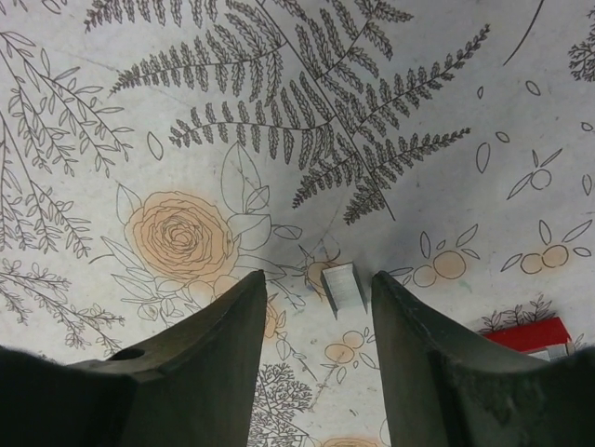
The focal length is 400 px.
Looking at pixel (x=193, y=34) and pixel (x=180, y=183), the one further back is pixel (x=180, y=183).
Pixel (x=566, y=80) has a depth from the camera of eleven centimetres.
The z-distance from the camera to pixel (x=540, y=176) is twelve centimetres.
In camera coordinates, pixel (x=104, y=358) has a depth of nineteen centimetres.
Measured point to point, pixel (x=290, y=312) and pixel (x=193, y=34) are ten centimetres apart.
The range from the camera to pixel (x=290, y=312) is sixteen centimetres.
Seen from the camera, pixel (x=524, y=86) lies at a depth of eleven centimetres.
